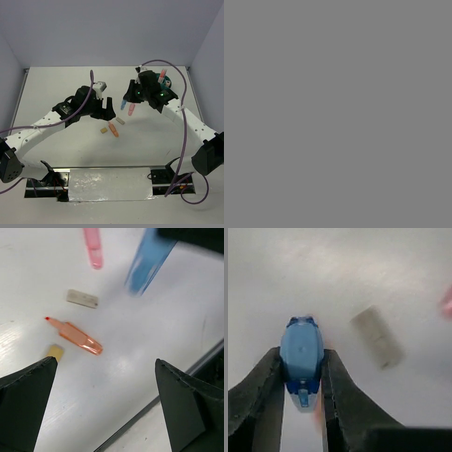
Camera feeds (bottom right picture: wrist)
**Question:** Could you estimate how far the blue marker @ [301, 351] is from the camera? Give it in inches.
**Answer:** About 5.3 in.

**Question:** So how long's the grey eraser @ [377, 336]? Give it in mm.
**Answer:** About 55 mm.

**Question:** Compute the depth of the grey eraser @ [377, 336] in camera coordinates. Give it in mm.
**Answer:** About 348 mm.

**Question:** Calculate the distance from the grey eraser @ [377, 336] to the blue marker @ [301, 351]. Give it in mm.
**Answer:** About 223 mm.

